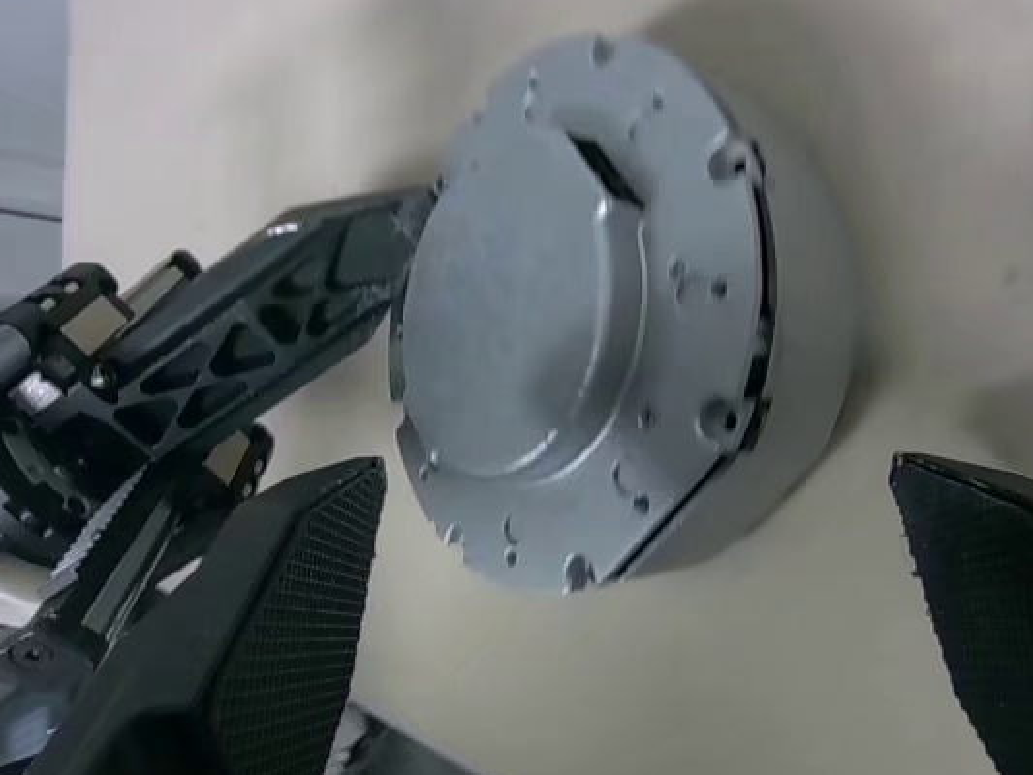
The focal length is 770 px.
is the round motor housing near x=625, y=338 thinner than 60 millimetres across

Nope

